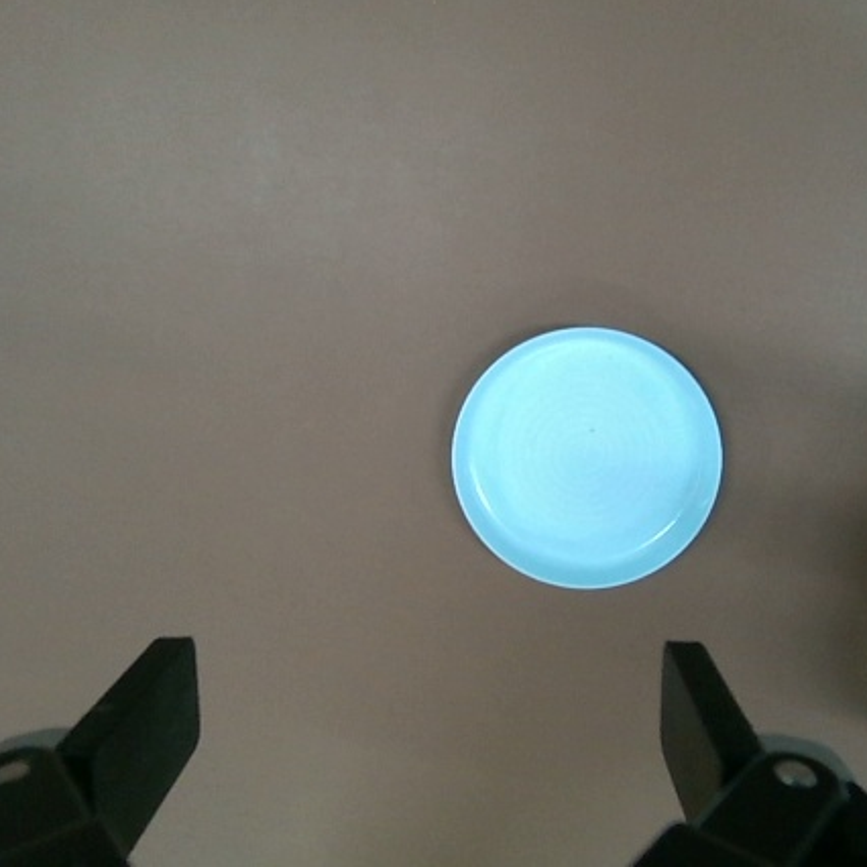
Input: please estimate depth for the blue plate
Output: 557 millimeters
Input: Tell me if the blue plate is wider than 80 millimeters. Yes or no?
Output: yes
